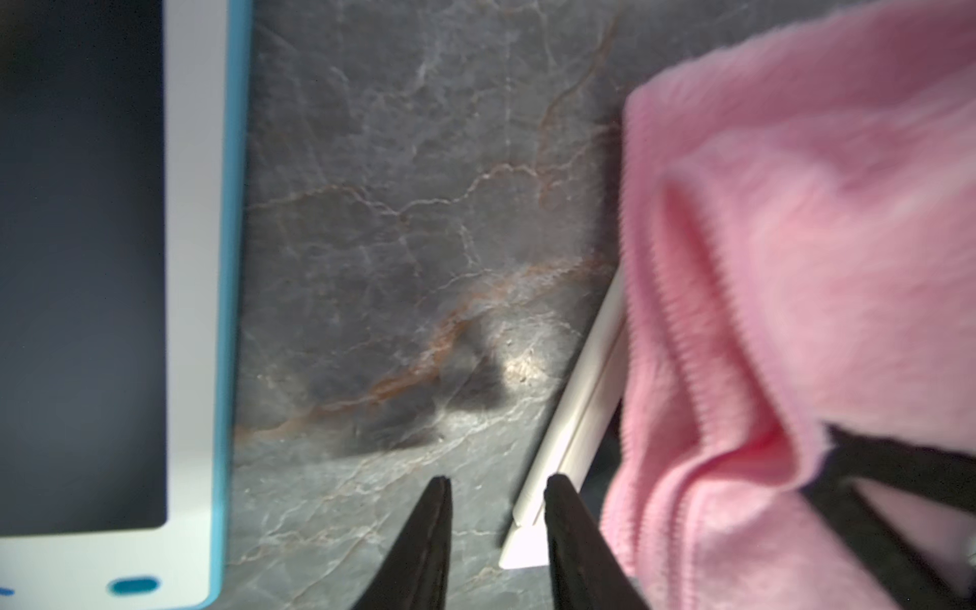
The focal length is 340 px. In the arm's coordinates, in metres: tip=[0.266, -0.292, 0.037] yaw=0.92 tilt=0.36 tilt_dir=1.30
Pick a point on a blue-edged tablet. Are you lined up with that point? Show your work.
Blue-edged tablet: at (123, 77)
Spot straight below the gripper: (469, 444)
Offset right in the image: about -0.063 m
Offset up in the image: about 0.094 m
Image right, in the arm's axes = (cos(yaw), sin(yaw)) = (cos(0.92), sin(0.92)) = (0.606, 0.796)
Image up, in the arm's axes = (-sin(yaw), cos(yaw)) = (-0.796, 0.606)
Move = offset right * image right + offset up * image up = -0.063 * (0.606, 0.796) + 0.094 * (-0.796, 0.606) = (-0.113, 0.007) m
Goal = tip + move = (0.266, -0.292) + (-0.113, 0.007) = (0.153, -0.285) m
Distance to move = sqrt((-0.113)^2 + 0.007^2) = 0.113 m
Lined up (within 0.02 m)? 0.113 >= 0.02, so no
